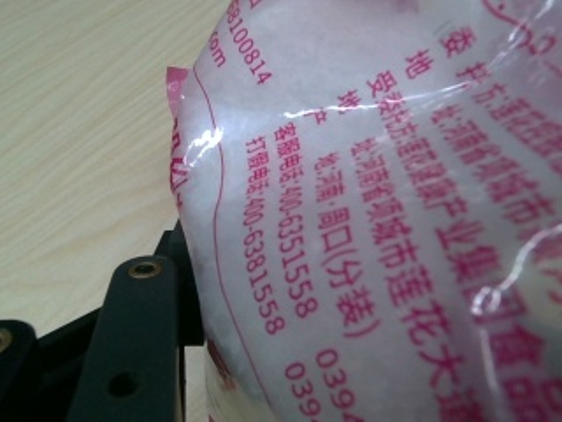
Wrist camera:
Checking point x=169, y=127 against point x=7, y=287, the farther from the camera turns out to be point x=169, y=127.
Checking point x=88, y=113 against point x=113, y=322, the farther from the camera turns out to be point x=88, y=113.
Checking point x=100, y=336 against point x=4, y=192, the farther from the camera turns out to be point x=4, y=192.
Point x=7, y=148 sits 21.5 centimetres from the camera.
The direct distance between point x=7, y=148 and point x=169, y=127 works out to 10.2 centimetres.
